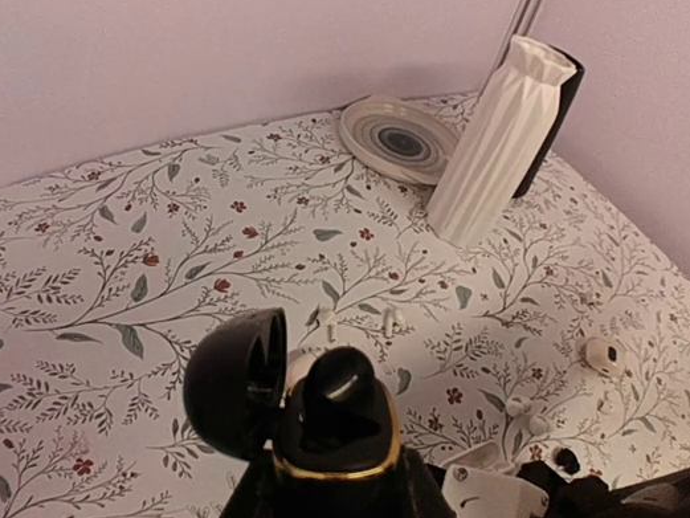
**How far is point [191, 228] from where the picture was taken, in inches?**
I'd estimate 17.3in.

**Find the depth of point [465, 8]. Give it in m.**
The depth is 0.663m.

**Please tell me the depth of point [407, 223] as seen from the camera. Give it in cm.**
I'd say 52.4cm.

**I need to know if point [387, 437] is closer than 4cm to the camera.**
No.

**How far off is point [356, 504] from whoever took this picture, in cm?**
Approximately 6.8cm.

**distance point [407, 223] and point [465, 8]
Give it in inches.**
roughly 16.7in

